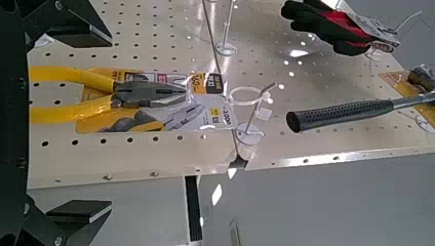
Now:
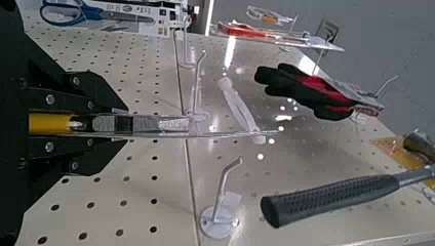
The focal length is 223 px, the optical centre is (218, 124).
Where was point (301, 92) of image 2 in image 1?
[324, 27]
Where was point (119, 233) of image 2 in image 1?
[179, 138]
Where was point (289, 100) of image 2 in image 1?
[310, 36]
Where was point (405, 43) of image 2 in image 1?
out of view
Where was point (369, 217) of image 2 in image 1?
[366, 136]
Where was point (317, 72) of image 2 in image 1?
[341, 6]
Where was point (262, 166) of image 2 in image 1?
[283, 94]
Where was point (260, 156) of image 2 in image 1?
[281, 86]
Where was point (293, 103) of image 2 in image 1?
[314, 38]
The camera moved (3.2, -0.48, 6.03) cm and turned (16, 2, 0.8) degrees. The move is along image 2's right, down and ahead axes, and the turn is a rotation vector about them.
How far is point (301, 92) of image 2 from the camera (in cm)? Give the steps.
Match in image 1: (324, 27)
Lens distortion: small
Without the rotation = (324, 27) rotated by (-16, -2, -0.8) degrees = (306, 94)
Disparity in x = 306 - 301 = 5 px, too small to triangulate
Depth ≈ 30.9 cm
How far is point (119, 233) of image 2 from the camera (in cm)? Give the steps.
Match in image 1: (179, 138)
Lens distortion: small
Without the rotation = (179, 138) rotated by (-16, -2, -0.8) degrees = (169, 204)
Disparity in x = 169 - 119 = 50 px
Pixels from centre = 169 - 218 = -49 px
Depth = (focal length × move right - pixels from centre × move ahead) / disparity = (223 × 3.2 - (-49) × 6.03) / 50 = (713.6 - (-295.47)) / 50 = 1009.07 / 50 = 20.2 cm
